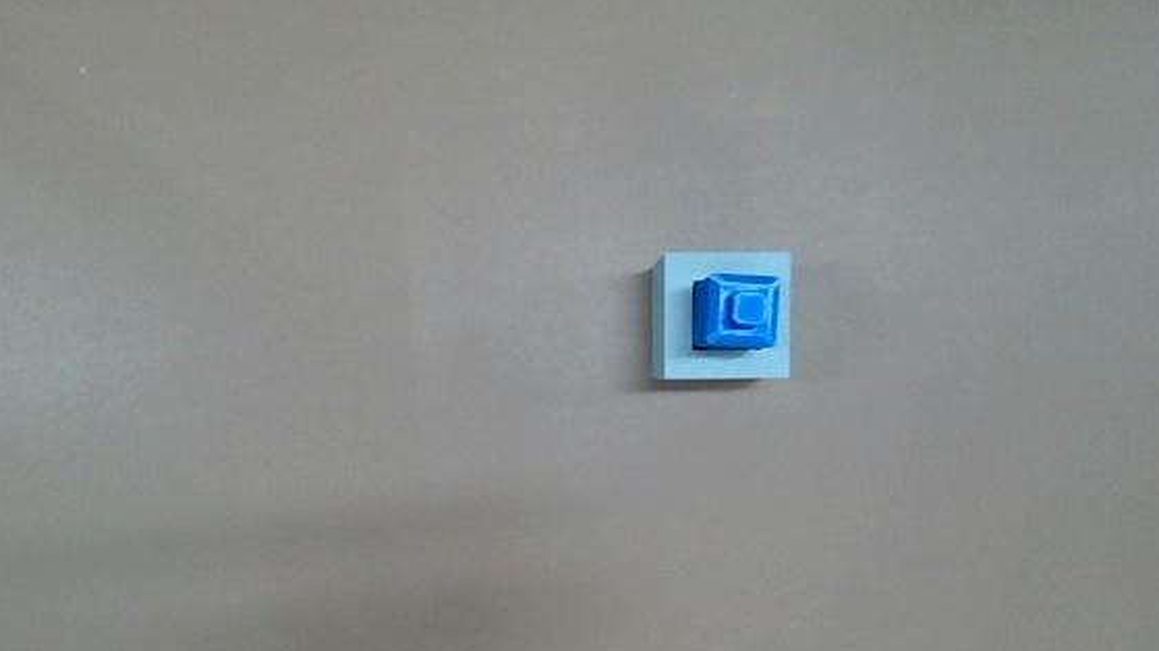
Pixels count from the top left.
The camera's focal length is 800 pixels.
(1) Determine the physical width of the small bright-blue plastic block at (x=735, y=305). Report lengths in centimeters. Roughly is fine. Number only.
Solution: 6
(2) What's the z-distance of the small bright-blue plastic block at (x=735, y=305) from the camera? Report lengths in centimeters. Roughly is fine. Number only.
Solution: 53
